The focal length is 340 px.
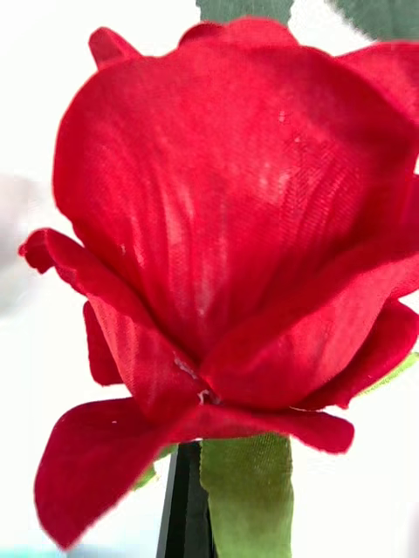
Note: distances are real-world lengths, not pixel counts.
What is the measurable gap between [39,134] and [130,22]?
4.2cm

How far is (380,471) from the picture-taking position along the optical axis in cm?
12.4

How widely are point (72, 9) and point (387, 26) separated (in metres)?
0.09

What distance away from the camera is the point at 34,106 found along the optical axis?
10.1 cm

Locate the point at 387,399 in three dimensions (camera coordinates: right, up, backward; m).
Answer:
(0.064, -0.042, -0.120)

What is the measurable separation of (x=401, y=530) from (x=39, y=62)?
7.97 inches

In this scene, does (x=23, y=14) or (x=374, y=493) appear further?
(x=374, y=493)

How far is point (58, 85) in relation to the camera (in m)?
0.10

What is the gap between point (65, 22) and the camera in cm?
9.8

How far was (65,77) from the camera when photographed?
100 mm

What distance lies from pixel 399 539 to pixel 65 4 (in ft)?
0.70

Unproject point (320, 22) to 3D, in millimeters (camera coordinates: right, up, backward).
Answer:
(34, 76, -100)

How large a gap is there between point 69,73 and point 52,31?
0.01m

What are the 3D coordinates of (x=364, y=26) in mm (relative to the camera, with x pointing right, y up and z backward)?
(47, 75, -101)

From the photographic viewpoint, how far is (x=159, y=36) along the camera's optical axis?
0.330ft

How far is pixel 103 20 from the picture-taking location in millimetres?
99

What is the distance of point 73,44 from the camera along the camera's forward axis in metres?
0.10

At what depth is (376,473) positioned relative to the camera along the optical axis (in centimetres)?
12.4

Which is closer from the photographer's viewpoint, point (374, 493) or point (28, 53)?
point (28, 53)
